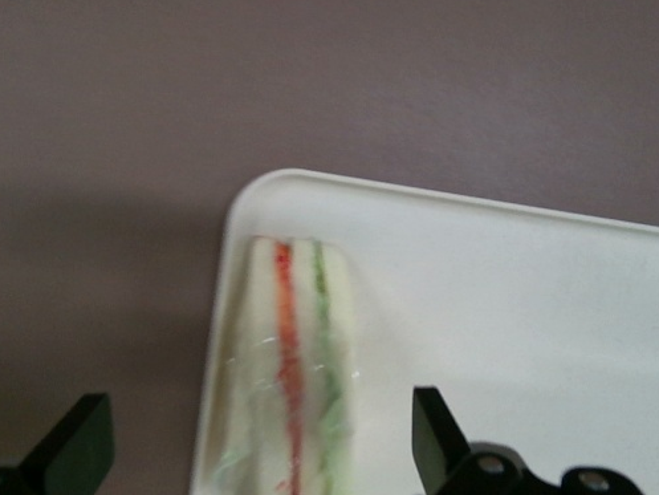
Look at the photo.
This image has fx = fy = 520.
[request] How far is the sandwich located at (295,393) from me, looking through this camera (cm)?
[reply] 25.3
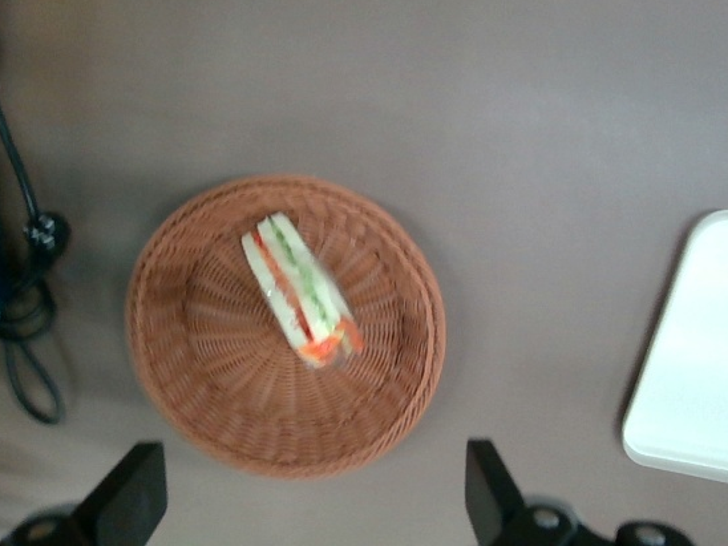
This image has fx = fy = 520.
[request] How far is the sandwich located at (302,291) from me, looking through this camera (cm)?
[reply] 41.4
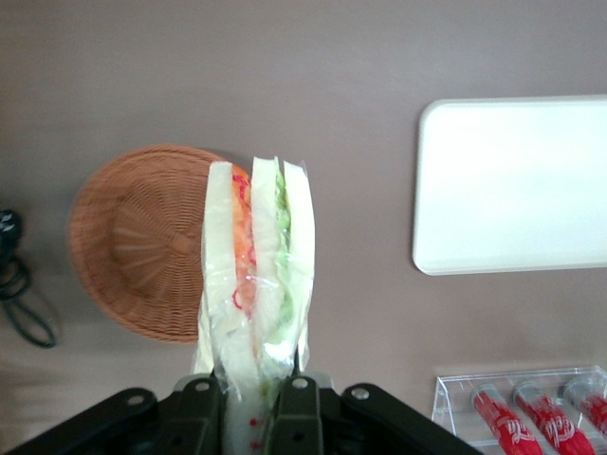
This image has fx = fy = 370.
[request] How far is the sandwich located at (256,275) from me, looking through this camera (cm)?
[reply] 15.2
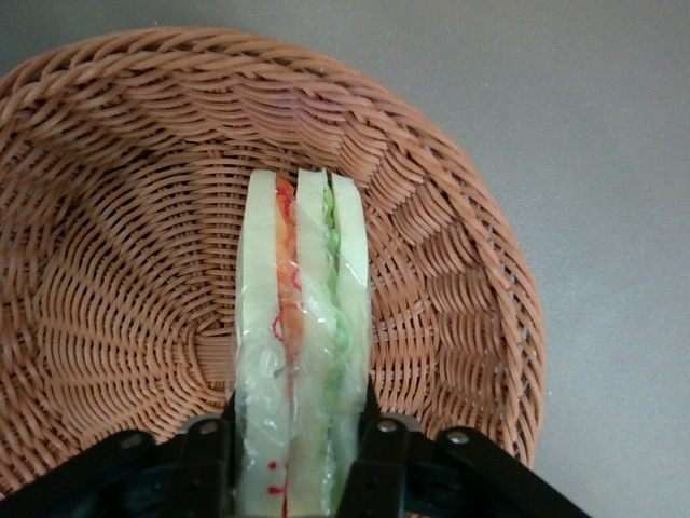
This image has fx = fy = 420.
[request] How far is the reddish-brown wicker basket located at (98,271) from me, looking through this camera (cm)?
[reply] 21.3
